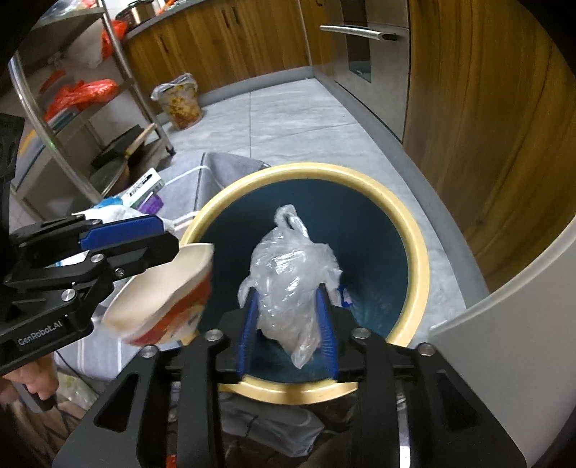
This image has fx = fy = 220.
camera range to the spot at <234, 282>: 322 mm
camera range to the spot at <394, 312>: 198 mm
camera range to the spot at <347, 342>: 76 mm
camera range to the spot at <208, 74>: 1049 mm
camera range to the spot at <202, 176>: 352 mm
camera range to the spot at <464, 228>: 325 mm
